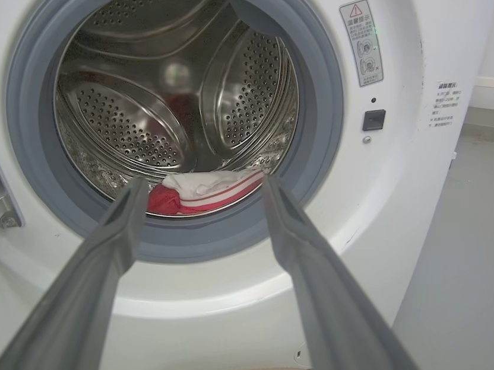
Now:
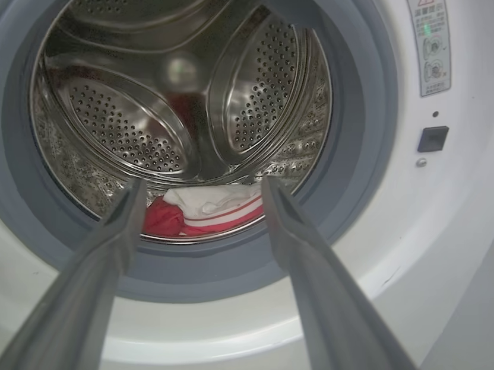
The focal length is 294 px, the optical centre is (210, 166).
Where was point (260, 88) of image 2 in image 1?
[247, 89]
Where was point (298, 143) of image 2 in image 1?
[282, 137]
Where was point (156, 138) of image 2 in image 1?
[155, 135]
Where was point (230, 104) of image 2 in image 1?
[221, 104]
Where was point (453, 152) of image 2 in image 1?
[392, 130]
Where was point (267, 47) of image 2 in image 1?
[252, 52]
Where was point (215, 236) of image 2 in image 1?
[207, 213]
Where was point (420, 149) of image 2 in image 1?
[364, 128]
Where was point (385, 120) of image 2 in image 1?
[333, 105]
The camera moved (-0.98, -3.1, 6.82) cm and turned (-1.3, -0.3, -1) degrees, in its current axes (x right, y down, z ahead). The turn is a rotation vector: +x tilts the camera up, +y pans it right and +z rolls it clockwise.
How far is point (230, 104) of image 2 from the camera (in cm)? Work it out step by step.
Same point in image 1: (221, 104)
Lens distortion: small
With the camera's turn undone = (221, 104) rotated by (1.3, 0.3, 1) degrees = (224, 97)
Shift in y = 97 - 104 = -7 px, too small to triangulate
Estimated depth: about 62.3 cm
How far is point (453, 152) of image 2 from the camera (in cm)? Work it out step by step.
Same point in image 1: (392, 130)
Lens distortion: too large to triangulate
Estimated depth: about 25.3 cm
